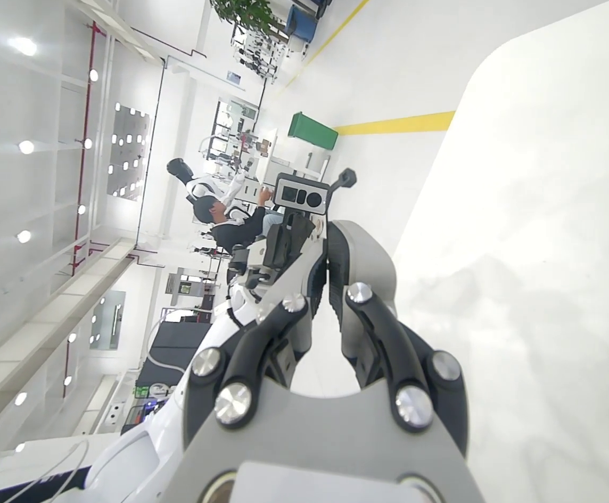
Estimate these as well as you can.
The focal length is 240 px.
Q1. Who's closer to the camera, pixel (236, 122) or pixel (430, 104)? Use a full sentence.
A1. Of pixel (236, 122) and pixel (430, 104), the camera is closer to pixel (430, 104).

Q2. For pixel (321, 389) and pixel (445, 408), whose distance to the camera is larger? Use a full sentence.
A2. Of the two, pixel (321, 389) and pixel (445, 408), the farther is pixel (321, 389).

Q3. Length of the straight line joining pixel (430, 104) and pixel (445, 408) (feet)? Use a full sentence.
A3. The real-world distance between pixel (430, 104) and pixel (445, 408) is approximately 5.5 feet.

